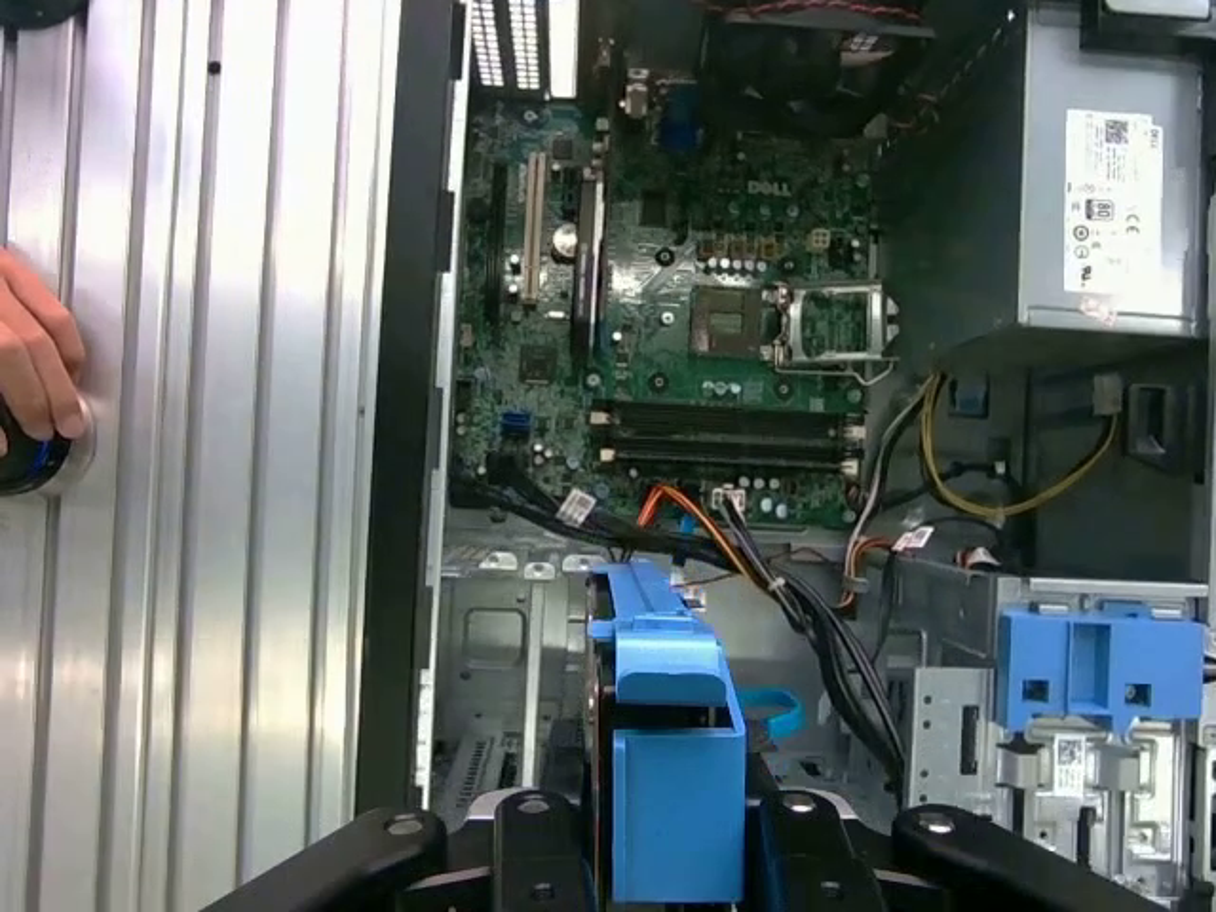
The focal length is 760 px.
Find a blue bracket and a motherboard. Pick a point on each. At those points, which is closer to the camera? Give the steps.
Blue bracket: pixel (677, 778), depth ≈ 11.5 cm
Motherboard: pixel (673, 322), depth ≈ 44.7 cm
Compare the depths: 11.5 < 44.7
Closer to the camera: blue bracket
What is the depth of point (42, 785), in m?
0.438
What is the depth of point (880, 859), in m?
0.109
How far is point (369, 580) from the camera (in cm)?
28.0
